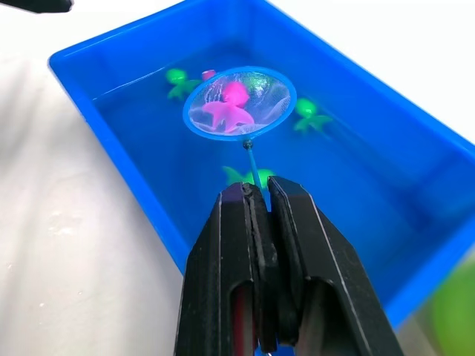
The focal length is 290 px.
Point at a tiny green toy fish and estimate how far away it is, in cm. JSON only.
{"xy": [175, 76], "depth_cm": 27.0}
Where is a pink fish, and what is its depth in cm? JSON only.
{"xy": [228, 111], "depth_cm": 19.3}
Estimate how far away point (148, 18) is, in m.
0.251
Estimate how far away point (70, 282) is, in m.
0.193
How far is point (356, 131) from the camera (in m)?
0.223
